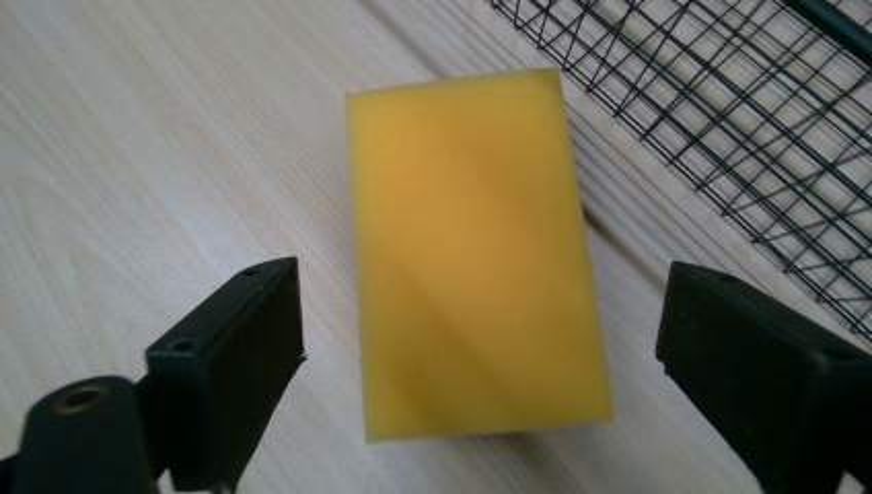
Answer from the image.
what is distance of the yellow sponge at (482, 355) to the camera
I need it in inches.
4.9 inches.
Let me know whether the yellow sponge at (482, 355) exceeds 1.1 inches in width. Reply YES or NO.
YES
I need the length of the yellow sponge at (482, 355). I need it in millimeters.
Maybe 104 millimeters.
